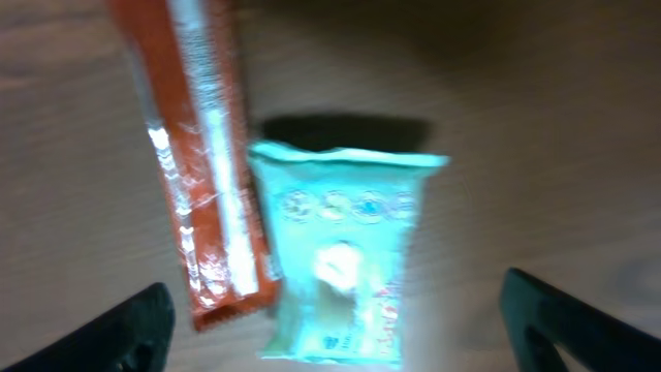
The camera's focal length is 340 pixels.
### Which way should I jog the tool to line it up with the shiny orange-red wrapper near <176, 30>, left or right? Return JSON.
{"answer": "left"}

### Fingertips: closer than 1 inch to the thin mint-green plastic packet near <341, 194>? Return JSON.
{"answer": false}

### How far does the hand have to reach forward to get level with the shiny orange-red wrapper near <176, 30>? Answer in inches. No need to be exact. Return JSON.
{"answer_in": 3}

